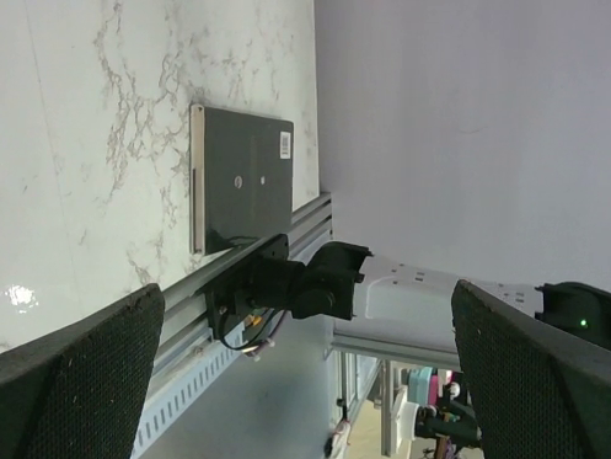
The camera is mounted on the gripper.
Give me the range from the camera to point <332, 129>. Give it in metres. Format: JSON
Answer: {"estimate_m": 0.840}
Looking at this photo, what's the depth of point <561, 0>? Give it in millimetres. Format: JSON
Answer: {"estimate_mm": 660}
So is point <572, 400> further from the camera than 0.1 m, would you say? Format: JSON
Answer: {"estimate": false}
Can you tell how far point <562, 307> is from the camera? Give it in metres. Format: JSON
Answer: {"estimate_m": 0.469}
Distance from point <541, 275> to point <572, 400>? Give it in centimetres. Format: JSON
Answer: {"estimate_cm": 78.5}
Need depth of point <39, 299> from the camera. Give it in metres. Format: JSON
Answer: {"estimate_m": 0.339}
